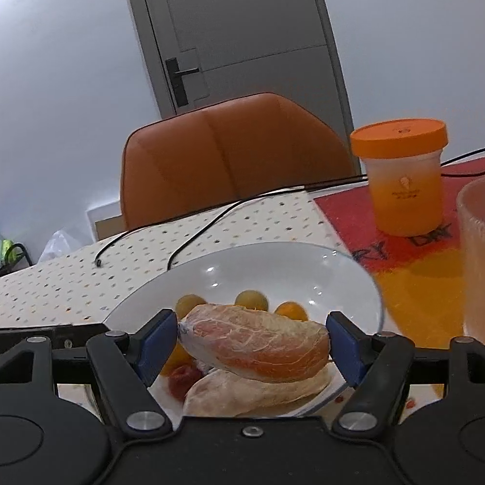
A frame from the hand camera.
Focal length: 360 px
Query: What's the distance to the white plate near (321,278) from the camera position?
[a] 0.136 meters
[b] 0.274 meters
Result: b
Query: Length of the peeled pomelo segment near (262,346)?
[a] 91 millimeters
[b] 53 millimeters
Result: b
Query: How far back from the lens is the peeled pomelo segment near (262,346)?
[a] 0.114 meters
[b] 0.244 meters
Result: a
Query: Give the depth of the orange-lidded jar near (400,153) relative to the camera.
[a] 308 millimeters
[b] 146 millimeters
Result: a
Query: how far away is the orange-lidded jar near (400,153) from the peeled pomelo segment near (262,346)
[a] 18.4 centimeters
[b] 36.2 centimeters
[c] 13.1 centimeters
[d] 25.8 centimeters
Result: d
